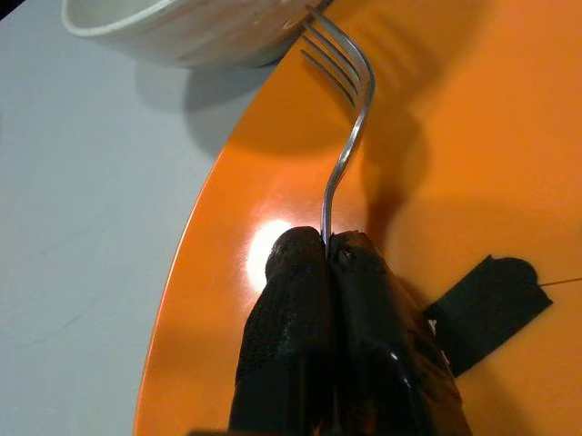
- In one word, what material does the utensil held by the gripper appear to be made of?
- Metal
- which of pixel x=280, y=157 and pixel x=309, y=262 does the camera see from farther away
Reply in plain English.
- It's pixel x=280, y=157.
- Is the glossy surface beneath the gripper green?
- No, it is not
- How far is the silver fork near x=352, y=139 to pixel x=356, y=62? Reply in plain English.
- Just about 26 millimeters.
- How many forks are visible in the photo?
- One fork
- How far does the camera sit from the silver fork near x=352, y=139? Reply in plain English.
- Looks like 105 millimeters.
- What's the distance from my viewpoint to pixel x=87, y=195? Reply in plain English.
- 219 millimeters.
